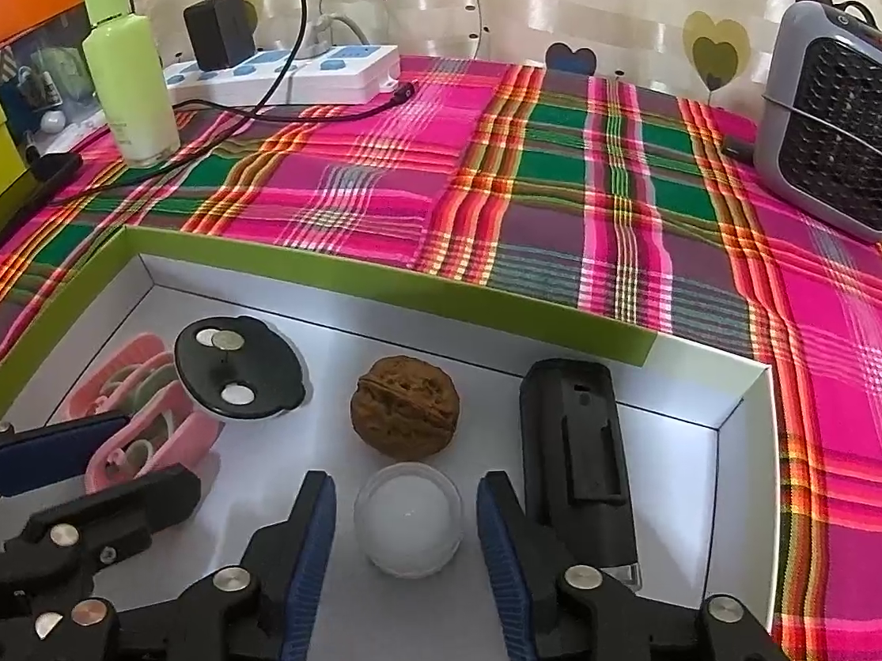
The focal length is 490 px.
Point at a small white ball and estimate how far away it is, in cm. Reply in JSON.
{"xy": [407, 519], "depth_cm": 11.4}
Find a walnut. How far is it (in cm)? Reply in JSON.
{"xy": [403, 407], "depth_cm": 12.8}
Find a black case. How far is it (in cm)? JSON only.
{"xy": [576, 451], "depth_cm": 11.5}
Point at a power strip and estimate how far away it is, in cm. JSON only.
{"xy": [287, 71], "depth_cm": 30.9}
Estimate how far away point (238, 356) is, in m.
0.149
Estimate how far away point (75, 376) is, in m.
0.169
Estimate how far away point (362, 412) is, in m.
0.132
